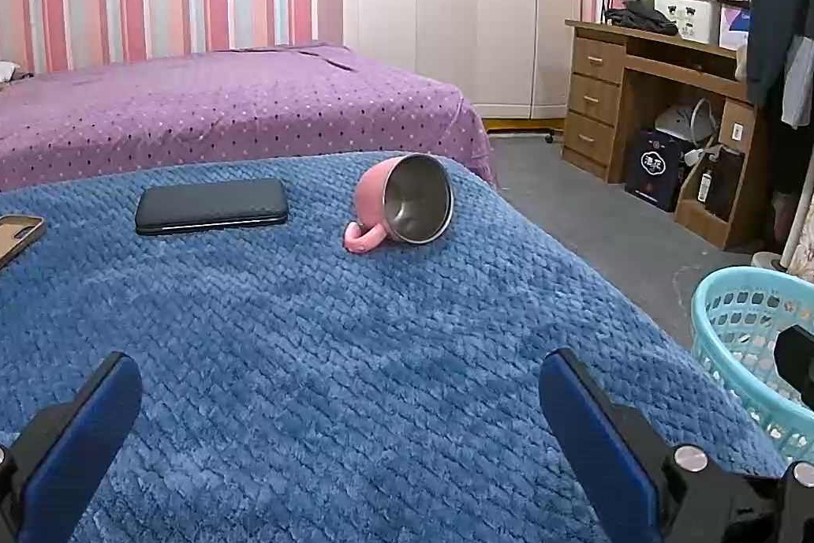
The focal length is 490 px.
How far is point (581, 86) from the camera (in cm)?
212.9
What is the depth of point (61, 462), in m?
0.068
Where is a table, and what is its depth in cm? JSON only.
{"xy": [299, 390], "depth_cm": 27.0}
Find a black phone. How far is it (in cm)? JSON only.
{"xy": [212, 206], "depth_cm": 47.2}
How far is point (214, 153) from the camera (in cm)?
108.5
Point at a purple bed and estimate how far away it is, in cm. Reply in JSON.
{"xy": [149, 114], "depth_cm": 109.2}
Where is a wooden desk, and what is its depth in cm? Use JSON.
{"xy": [646, 98], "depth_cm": 187.4}
